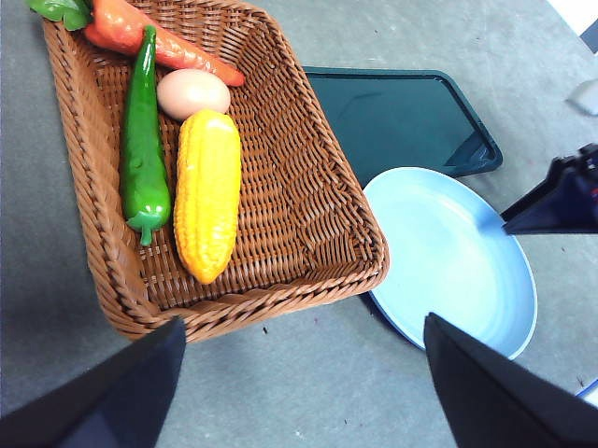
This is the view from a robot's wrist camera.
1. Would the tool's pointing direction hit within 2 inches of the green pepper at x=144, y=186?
no
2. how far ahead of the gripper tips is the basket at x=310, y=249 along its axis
about 8.6 inches
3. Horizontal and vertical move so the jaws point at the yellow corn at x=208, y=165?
left: 2.7 inches; up: 0.2 inches
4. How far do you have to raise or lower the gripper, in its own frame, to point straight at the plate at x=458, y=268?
down: 4.7 inches
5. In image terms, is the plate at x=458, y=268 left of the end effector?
no
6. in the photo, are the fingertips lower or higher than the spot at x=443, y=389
higher
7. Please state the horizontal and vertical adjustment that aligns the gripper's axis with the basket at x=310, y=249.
right: 0.1 inches; down: 2.8 inches
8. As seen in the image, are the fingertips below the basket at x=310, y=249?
yes
